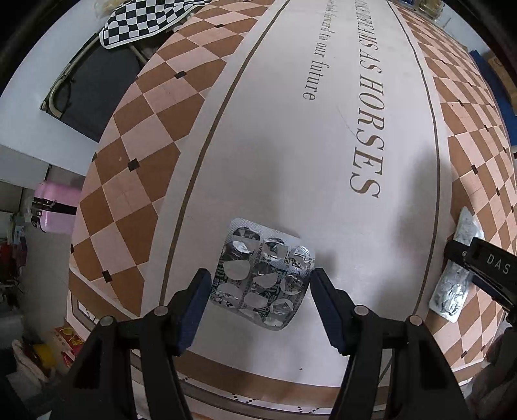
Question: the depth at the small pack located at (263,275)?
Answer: 107 millimeters

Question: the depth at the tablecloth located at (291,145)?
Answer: 150 millimeters

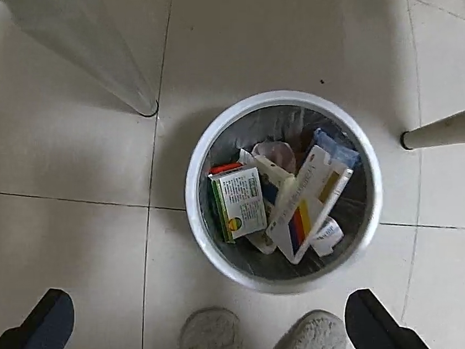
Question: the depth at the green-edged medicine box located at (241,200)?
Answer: 461 millimeters

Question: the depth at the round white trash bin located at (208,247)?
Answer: 395 millimeters

